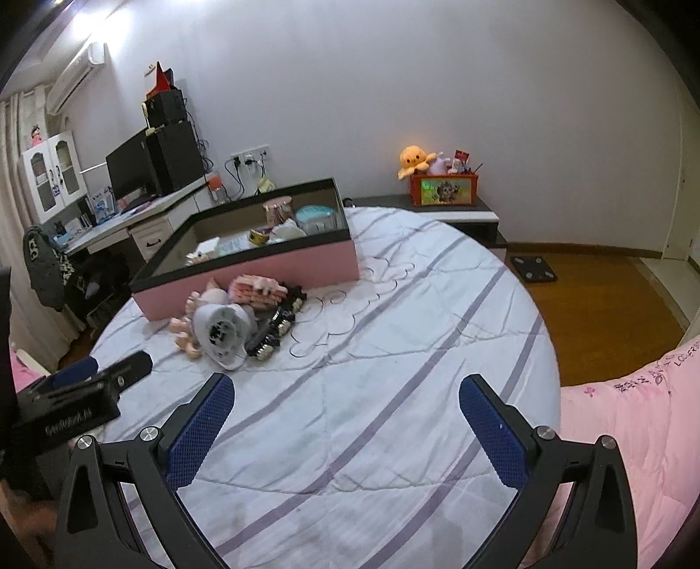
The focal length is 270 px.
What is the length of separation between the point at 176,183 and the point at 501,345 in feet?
4.873

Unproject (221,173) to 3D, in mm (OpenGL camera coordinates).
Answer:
(-731, 752, -1356)

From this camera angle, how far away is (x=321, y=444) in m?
0.150

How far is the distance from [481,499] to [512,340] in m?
0.126

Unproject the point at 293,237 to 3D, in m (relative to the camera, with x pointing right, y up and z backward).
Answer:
(-0.057, 0.071, -0.293)

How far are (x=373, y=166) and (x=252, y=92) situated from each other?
79.0 centimetres

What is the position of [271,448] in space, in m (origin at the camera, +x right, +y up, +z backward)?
(-0.047, -0.095, -0.151)

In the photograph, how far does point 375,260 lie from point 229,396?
23.4 cm

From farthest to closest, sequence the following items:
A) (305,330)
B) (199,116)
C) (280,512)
(199,116) → (305,330) → (280,512)

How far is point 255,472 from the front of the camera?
138mm

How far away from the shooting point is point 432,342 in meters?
0.199

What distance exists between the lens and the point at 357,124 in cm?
115.9

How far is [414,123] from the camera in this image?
112.4 cm

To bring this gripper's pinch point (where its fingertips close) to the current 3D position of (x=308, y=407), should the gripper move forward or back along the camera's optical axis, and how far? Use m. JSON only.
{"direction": "forward", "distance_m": 0.044}

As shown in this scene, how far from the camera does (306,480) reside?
0.131 meters

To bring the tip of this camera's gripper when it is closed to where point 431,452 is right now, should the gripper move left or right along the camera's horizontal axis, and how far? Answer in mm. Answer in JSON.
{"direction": "right", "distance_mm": 50}

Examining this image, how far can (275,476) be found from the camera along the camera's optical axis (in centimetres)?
13.5

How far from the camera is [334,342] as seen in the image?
21.8 cm

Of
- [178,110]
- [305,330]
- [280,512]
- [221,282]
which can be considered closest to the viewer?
[280,512]

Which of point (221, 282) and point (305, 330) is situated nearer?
point (305, 330)

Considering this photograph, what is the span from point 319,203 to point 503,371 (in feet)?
1.268

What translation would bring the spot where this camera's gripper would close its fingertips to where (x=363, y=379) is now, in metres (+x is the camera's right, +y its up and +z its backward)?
(0.012, -0.019, -0.055)

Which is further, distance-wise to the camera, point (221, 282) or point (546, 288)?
point (546, 288)

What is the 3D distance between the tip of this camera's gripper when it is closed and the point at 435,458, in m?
0.075

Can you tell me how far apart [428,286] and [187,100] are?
1.721m

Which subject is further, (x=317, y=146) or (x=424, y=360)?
(x=317, y=146)

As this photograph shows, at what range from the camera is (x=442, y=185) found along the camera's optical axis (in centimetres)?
112.0
